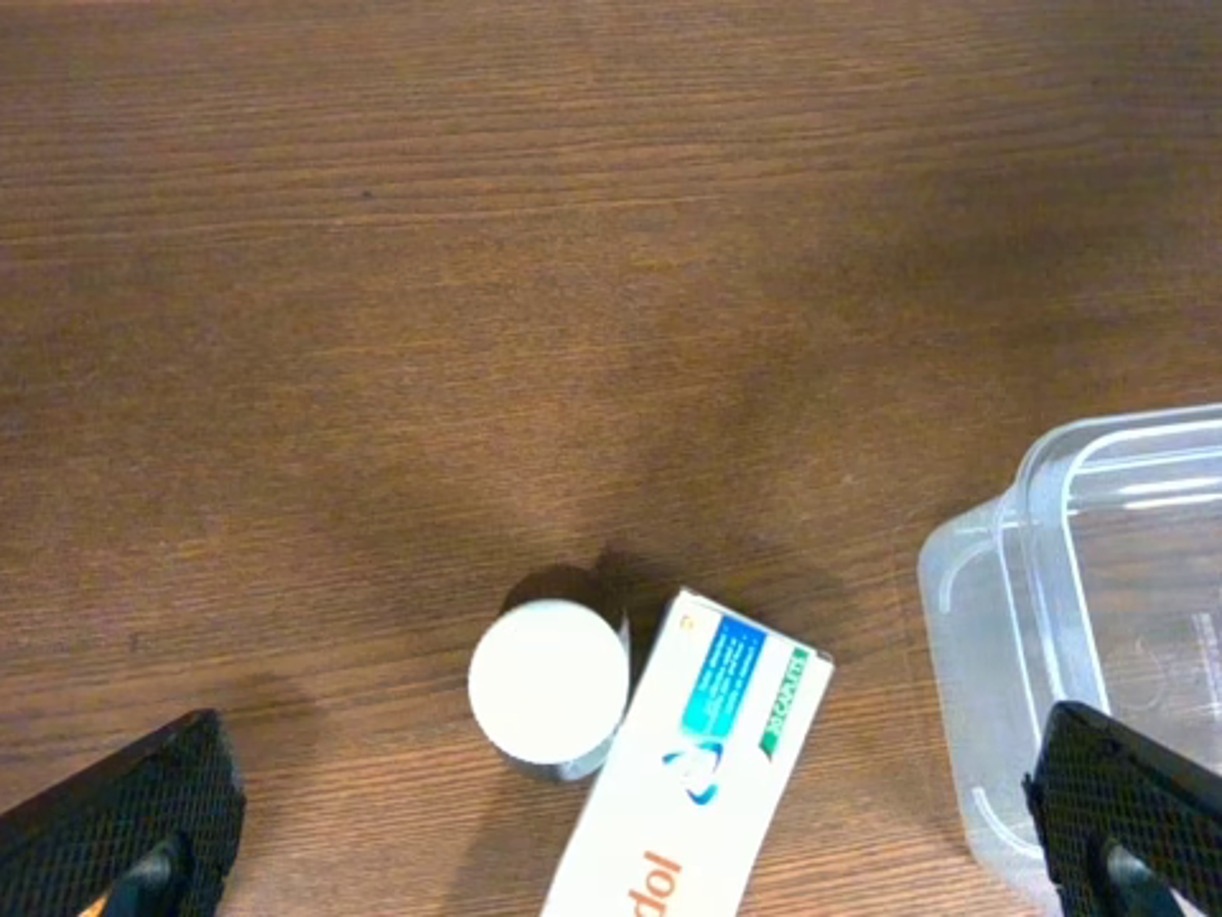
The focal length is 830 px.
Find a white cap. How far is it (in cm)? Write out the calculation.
Position in the image: (548, 678)
Endpoints: (548, 599), (548, 762)
Apparent span = 762 − 599 = 163 px
True span ≈ 3.0 cm
Distance = focal length × true span ÷ apparent span = 830 × 3.0 ÷ 163 = 15.3 cm
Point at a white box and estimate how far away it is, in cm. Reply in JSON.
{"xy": [660, 852], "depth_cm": 22.1}
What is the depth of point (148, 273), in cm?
28.7
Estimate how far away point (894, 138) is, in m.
0.315
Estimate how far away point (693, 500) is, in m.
0.277
